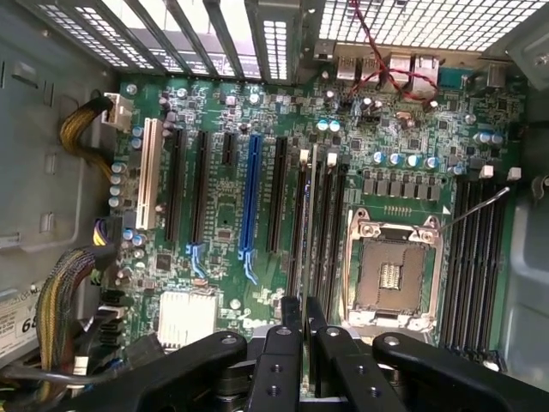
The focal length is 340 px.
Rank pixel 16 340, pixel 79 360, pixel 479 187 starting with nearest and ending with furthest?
pixel 16 340, pixel 79 360, pixel 479 187

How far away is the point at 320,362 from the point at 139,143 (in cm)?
22.5

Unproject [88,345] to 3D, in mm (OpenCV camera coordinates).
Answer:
(-131, 96, 237)

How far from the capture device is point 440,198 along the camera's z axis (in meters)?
0.265

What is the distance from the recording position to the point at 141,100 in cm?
27.2

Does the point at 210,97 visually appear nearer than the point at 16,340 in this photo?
No

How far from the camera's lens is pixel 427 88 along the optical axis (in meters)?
0.235

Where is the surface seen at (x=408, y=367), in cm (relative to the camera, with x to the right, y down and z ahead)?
(3.8, 4.5, 9.5)

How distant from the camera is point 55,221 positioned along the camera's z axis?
224 mm

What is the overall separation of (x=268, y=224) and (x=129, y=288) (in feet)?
0.413

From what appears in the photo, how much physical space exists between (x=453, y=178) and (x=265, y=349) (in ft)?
0.754

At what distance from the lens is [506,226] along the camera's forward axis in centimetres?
26.4

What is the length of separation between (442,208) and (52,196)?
0.282m

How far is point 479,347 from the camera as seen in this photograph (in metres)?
0.263

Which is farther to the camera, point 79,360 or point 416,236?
point 416,236

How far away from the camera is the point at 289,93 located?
0.884 ft

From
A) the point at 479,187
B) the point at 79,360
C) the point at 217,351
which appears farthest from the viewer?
the point at 479,187

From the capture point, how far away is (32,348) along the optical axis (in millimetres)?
217

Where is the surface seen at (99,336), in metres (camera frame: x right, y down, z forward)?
(-0.142, 0.103, 0.272)

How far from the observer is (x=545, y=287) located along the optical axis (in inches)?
8.97

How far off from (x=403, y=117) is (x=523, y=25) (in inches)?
3.54

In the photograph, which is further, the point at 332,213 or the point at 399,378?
the point at 332,213

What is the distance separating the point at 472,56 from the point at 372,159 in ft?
0.312
